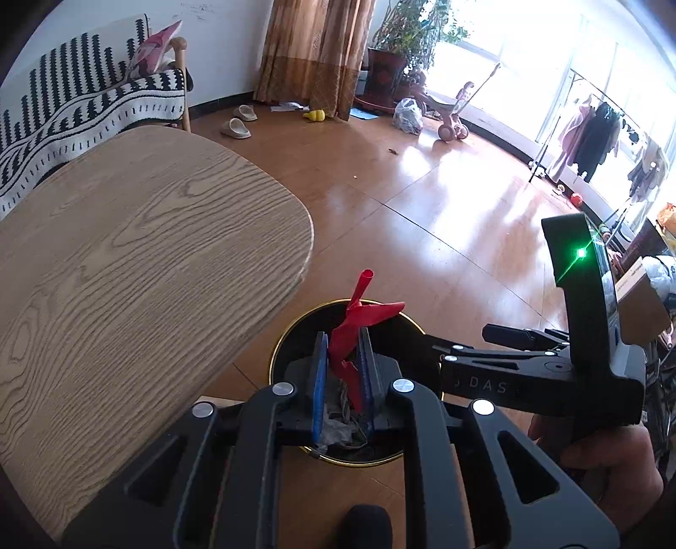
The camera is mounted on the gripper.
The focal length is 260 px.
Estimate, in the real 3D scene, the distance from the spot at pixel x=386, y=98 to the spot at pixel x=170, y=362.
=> 239.4 cm.
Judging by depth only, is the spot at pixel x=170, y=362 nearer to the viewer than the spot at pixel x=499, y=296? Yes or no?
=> Yes.
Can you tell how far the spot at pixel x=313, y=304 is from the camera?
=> 68.0 cm.
